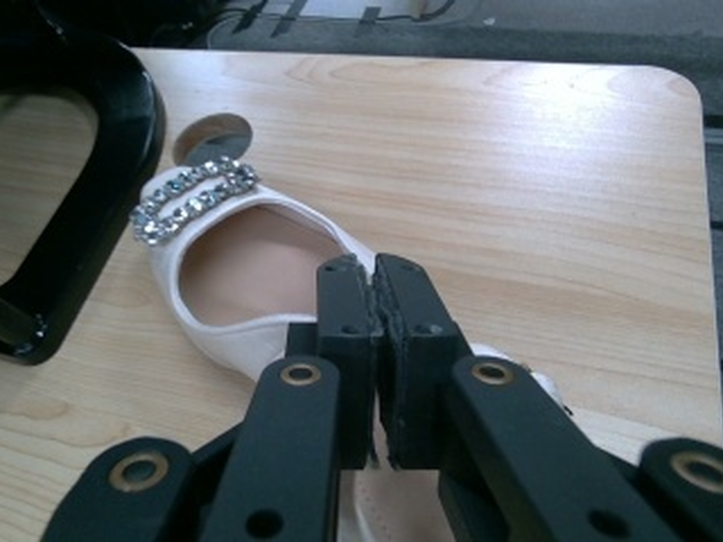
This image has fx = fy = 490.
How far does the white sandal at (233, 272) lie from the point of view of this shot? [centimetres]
22.2 centimetres
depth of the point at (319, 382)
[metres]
0.073 metres
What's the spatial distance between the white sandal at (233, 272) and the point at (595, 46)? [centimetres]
134.9 centimetres
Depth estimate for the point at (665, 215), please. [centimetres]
22.3 centimetres
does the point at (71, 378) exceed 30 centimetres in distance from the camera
nope
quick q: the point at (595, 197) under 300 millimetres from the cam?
yep
